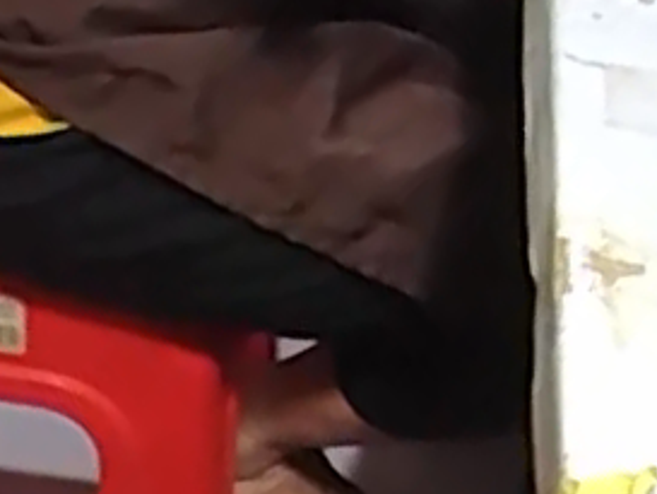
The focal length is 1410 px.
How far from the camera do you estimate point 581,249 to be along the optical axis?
0.41 m

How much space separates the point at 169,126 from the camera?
65.7 cm

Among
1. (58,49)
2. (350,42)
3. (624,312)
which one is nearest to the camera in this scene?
(624,312)

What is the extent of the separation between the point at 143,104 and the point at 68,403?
225 millimetres

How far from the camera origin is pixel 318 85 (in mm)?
700

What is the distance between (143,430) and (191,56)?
0.24m

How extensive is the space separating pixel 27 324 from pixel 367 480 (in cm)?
38.8

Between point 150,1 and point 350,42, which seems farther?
point 350,42

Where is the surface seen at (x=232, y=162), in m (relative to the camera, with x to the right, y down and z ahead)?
(-0.046, -0.040, 0.673)

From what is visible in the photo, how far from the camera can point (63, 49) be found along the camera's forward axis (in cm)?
64.4

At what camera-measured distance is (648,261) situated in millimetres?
398

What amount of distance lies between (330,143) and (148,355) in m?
0.18

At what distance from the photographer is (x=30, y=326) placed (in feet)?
2.54

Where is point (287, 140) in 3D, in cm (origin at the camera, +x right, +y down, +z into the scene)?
(-2.0, -5.1, 68.0)

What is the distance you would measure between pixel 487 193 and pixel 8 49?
0.766ft

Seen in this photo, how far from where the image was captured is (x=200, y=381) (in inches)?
31.40

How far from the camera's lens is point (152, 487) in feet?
2.74

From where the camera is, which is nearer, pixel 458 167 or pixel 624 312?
pixel 624 312

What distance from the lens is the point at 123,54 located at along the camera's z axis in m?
0.65

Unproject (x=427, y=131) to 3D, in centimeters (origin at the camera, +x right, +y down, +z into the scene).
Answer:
(5.0, -5.8, 71.1)

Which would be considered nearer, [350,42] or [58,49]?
[58,49]

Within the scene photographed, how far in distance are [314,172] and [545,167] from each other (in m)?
0.26

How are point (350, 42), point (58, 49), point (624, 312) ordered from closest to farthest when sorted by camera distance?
point (624, 312) → point (58, 49) → point (350, 42)
